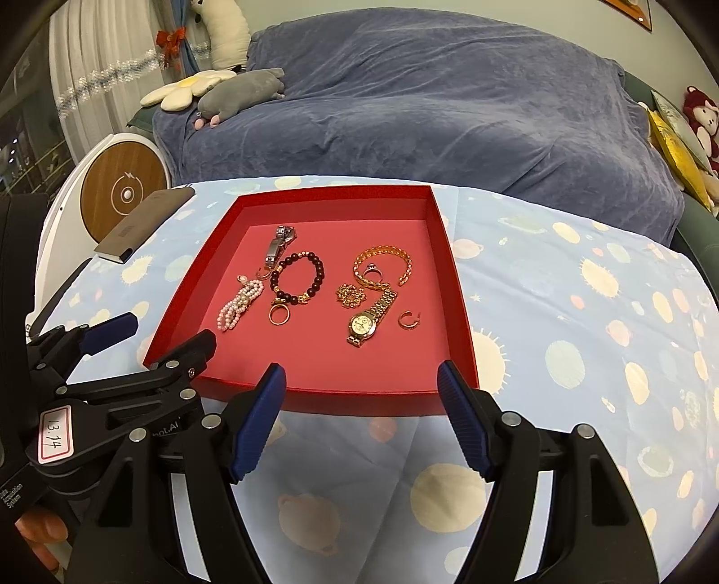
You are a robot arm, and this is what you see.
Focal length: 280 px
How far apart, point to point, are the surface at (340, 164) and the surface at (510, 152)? 0.524 meters
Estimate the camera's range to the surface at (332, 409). 0.175 meters
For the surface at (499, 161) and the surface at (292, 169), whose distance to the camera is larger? the surface at (292, 169)
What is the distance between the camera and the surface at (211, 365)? 0.215 meters
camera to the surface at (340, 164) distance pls 0.810 meters
